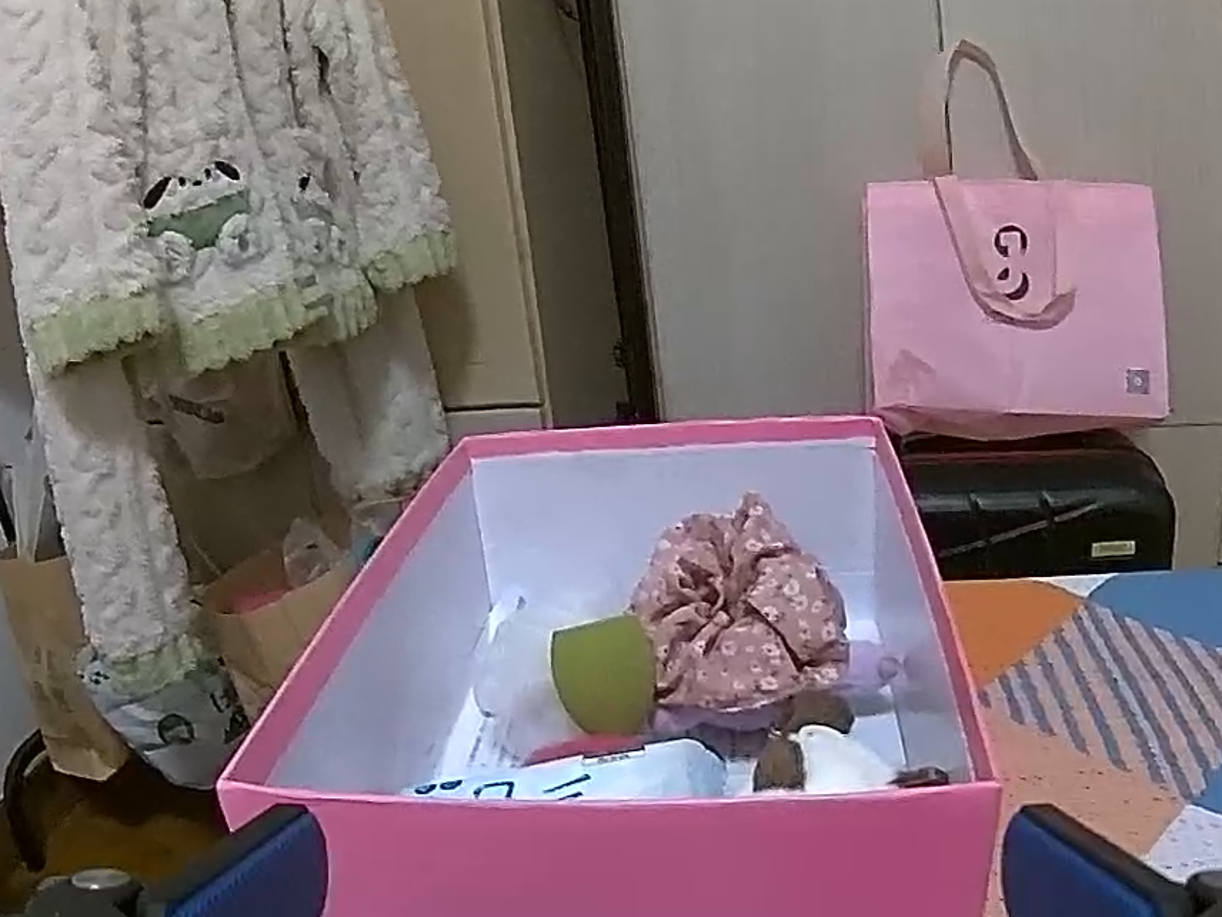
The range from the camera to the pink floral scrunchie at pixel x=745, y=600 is 16.7 inches.
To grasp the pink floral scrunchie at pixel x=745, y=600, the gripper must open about 2.9 inches.
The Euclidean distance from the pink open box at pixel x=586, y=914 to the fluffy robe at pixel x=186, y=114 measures 34.9 inches.
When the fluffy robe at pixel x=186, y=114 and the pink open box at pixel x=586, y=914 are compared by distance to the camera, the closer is the pink open box.
